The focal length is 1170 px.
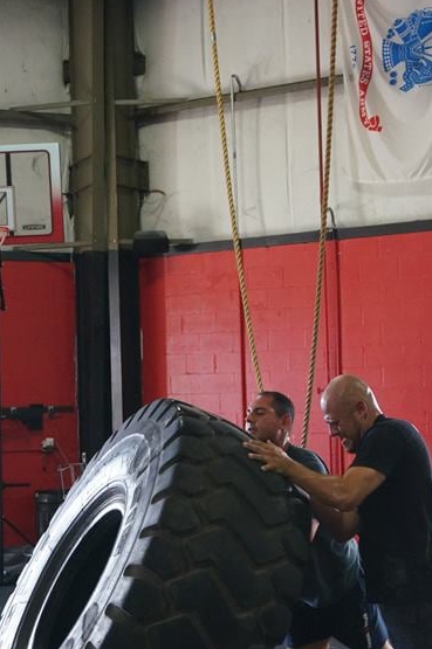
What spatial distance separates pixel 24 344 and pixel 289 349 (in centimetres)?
240

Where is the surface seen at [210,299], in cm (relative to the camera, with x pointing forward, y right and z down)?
(1001, -5, -21)

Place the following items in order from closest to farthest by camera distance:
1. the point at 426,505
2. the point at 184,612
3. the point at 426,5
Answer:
1. the point at 184,612
2. the point at 426,505
3. the point at 426,5

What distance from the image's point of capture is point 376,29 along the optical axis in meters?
9.02

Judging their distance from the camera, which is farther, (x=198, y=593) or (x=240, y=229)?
(x=240, y=229)

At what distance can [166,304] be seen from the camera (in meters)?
10.3

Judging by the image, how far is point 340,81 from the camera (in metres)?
9.45

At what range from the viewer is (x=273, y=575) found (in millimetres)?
3141

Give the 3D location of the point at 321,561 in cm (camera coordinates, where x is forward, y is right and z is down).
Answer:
(415, 38, 85)

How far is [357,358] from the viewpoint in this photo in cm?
931

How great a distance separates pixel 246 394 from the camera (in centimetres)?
983

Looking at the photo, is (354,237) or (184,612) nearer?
(184,612)

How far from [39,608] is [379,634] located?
50.0 inches

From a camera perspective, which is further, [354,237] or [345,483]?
[354,237]

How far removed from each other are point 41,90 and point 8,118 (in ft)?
1.45

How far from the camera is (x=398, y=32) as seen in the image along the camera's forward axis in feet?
29.3

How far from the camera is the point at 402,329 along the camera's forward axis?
911cm

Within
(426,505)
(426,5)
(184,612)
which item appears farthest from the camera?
(426,5)

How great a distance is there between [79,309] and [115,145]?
149cm

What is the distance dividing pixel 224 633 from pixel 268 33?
25.0 feet

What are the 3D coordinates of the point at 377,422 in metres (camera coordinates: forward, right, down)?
(3.72, 0.52, 0.32)

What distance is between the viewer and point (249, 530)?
10.4 feet

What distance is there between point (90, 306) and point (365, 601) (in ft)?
21.5
